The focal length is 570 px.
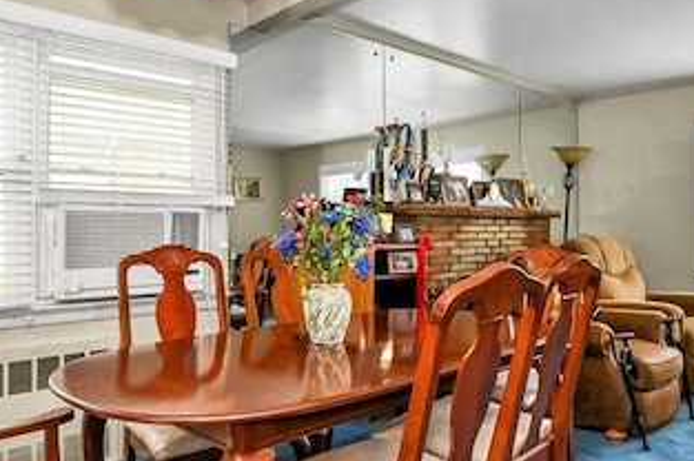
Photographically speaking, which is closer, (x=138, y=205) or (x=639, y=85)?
(x=138, y=205)

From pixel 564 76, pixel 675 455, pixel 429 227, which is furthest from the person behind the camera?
pixel 564 76

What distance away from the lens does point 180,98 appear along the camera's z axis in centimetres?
310

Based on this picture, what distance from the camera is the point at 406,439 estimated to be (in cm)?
119

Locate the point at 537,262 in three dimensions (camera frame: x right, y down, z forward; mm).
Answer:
(1180, 195, 3379)

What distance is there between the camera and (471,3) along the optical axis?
3238 mm

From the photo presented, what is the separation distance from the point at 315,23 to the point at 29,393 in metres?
2.41

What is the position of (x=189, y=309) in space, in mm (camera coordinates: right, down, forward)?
(-598, 306, 2309)

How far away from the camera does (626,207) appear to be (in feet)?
16.7

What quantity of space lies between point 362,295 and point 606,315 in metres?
1.78

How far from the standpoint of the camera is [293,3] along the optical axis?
293 centimetres

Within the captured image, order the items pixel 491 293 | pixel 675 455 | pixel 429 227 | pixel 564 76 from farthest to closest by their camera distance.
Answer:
pixel 564 76 → pixel 429 227 → pixel 675 455 → pixel 491 293

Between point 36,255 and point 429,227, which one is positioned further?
point 429,227

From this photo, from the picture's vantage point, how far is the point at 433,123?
15.7 feet

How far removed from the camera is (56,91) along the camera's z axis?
9.06ft

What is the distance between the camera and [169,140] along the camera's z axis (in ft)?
10.1

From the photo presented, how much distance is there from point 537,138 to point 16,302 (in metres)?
4.13

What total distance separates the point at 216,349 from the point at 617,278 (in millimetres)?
3344

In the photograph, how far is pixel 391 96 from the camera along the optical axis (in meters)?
4.09

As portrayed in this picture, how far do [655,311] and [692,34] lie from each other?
6.14ft

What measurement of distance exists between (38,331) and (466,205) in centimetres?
270

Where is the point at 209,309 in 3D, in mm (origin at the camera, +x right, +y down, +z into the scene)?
(-725, 427, 3205)

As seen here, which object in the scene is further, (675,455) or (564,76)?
(564,76)
